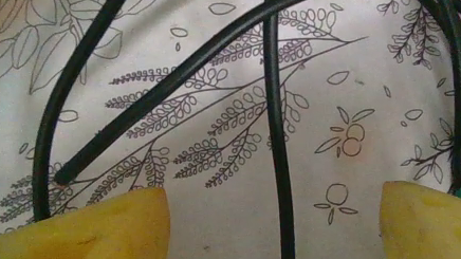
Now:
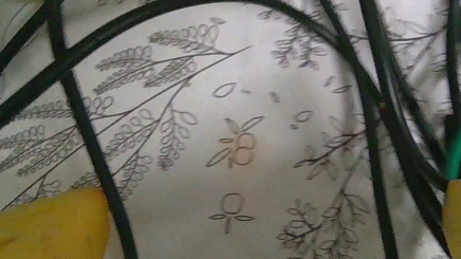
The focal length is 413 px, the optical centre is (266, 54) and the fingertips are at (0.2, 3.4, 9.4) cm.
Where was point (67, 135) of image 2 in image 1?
[179, 103]
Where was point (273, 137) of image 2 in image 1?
[382, 132]
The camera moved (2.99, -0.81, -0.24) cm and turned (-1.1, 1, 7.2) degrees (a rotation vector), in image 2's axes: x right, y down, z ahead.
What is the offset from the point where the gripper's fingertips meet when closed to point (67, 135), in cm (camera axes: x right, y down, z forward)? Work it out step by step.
Match in image 1: (179, 103)
Lens distortion: small
Corrected for the turn = (179, 103) rotated by (1.1, -1, -7.2) degrees = (178, 106)
Disparity in x = 178 - 67 = 111 px
Pixels from centre = 178 - 266 = -88 px
Depth = (focal length × move right - pixels from centre × move ahead) / disparity = (413 × 2.99 - (-88) × (-0.24)) / 111 = (1234.87 - 21.12) / 111 = 1213.75 / 111 = 10.9 cm
Right of the camera = (x - centre x) × depth / focal length = (67 - 266) × 10.9 / 413 = -5.3 cm
Down from the camera = (y - centre y) × depth / focal length = (135 - 54) × 10.9 / 413 = 2.1 cm
From the fingertips = (right, down, depth) - fingertips = (-5.3, 2.1, 10.9) - (0.2, 3.4, 9.4) = (-5.5, -1.3, 1.5) cm
Between the fingers? no
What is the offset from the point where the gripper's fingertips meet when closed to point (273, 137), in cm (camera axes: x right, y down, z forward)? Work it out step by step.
Match in image 1: (382, 132)
Lens distortion: small
Corrected for the turn = (382, 132) rotated by (1.1, -1, -7.2) degrees = (382, 109)
Disparity in x = 382 - 273 = 109 px
Pixels from centre = 382 - 266 = 116 px
Depth = (focal length × move right - pixels from centre × move ahead) / disparity = (413 × 2.99 - 116 × (-0.24)) / 109 = (1234.87 - (-27.84)) / 109 = 1262.71 / 109 = 11.6 cm
Right of the camera = (x - centre x) × depth / focal length = (273 - 266) × 11.6 / 413 = 0.2 cm
Down from the camera = (y - centre y) × depth / focal length = (137 - 54) × 11.6 / 413 = 2.3 cm
From the fingertips = (right, down, depth) - fingertips = (0.2, 2.3, 11.6) - (0.2, 3.4, 9.4) = (0.0, -1.1, 2.2) cm
Between the fingers? no
